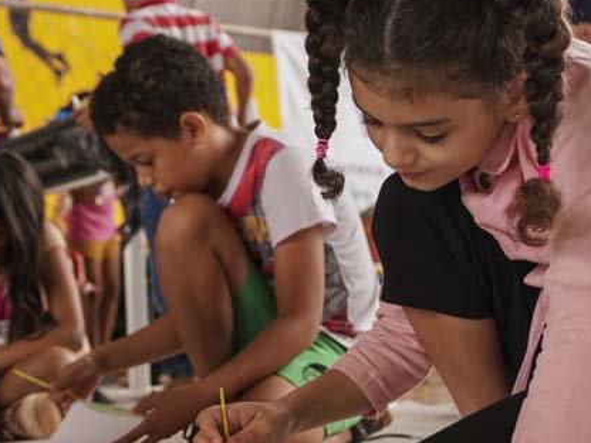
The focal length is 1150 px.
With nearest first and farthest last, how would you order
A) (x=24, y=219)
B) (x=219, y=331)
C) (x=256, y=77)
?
(x=219, y=331)
(x=24, y=219)
(x=256, y=77)

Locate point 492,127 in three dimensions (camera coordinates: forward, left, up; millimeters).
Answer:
(1174, -195, 94)

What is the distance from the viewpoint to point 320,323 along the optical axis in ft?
6.75

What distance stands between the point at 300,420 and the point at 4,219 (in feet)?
4.25

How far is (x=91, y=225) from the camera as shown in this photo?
493 centimetres

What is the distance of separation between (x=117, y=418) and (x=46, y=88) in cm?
547

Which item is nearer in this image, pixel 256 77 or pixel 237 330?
pixel 237 330

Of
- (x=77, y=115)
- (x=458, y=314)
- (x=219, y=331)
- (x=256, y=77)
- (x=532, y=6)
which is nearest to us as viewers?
(x=532, y=6)

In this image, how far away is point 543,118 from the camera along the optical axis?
1097mm

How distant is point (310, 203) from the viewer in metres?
2.00

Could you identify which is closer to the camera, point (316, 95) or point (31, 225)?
point (316, 95)

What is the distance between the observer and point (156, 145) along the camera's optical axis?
199 centimetres

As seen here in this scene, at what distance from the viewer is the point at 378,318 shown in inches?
59.9

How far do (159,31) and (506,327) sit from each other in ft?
6.98

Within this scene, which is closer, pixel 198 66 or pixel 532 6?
pixel 532 6

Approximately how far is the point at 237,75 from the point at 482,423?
2.70 meters

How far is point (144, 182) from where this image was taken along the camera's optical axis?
207 centimetres

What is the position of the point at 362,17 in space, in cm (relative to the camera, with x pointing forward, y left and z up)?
(118, -7, 21)

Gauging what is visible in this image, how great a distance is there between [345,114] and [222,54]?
1759 mm

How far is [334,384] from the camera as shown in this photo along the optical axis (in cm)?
143

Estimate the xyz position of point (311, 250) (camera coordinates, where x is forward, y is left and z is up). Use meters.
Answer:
(1.99, -0.03, -0.05)

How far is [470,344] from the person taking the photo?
1.38 metres

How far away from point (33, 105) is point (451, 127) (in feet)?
21.2
